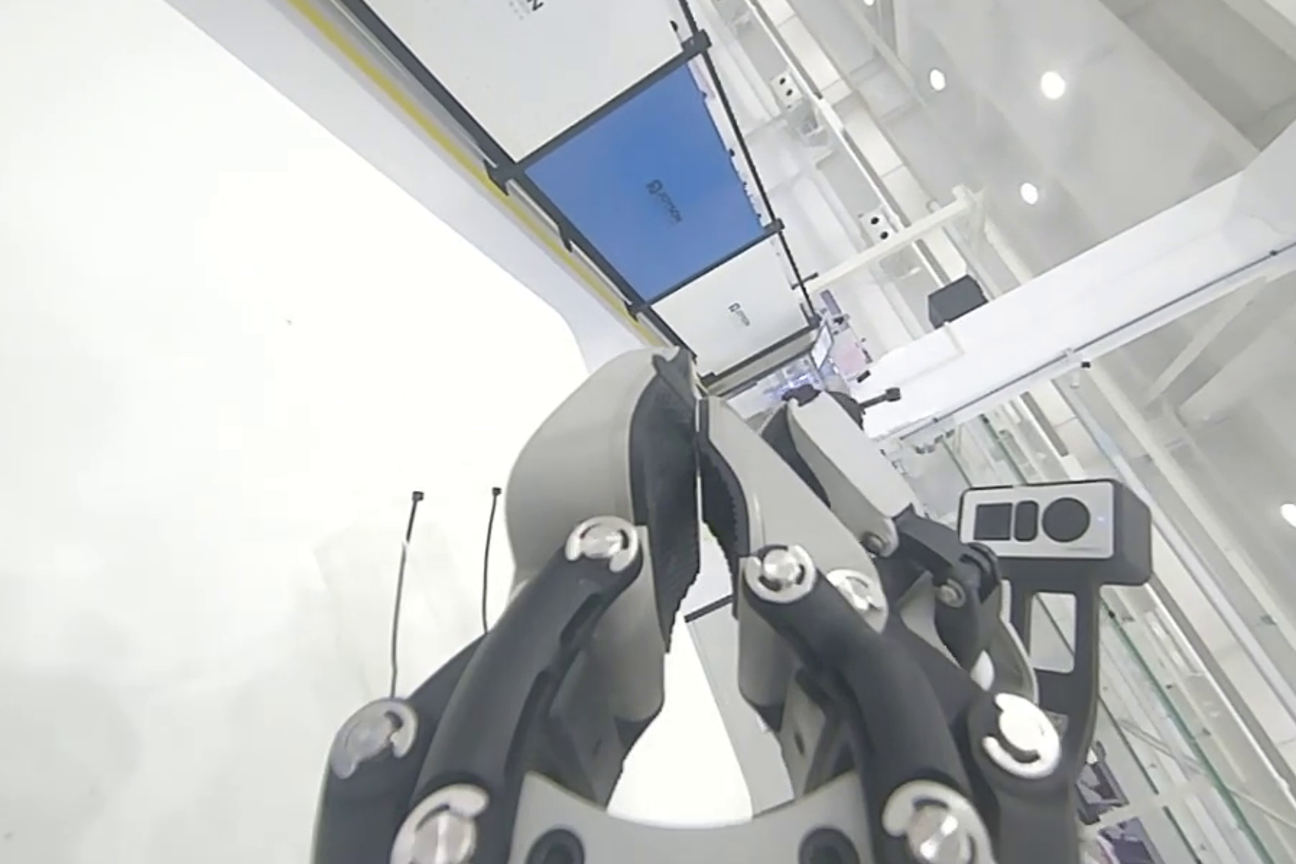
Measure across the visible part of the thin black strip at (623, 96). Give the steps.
Actual size ≈ 92.9 cm
Edge pixels: (525, 168), (707, 37)
Size in the image = √((707 - 525)² + (168 - 37)²) = 224 px
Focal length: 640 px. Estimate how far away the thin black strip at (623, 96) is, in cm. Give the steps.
Distance from the camera = focal length × actual size / size in the image = 640 × 92.9 / 224 = 265.4 cm
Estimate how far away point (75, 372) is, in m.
0.240
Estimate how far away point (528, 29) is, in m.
2.313
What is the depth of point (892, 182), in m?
5.233
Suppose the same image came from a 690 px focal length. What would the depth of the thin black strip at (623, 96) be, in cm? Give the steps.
Distance from the camera = focal length × actual size / size in the image = 690 × 92.9 / 224 = 286.2 cm
